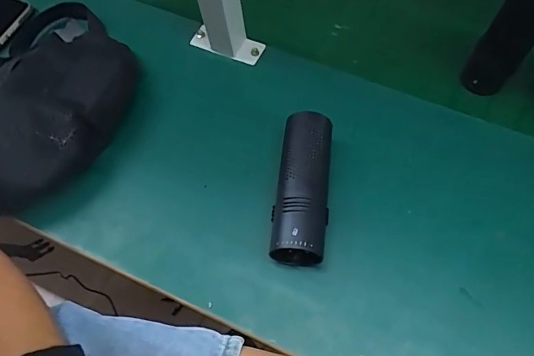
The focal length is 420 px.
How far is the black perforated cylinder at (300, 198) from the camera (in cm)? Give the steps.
Edges: (305, 111), (297, 266)
Actual span ≈ 16.9 cm
Span in the image = √((305 − 297)² + (266 − 111)²) = 155 px
Distance from the camera = focal length × actual span ÷ span in the image = 420 × 16.9 ÷ 155 = 45.8 cm
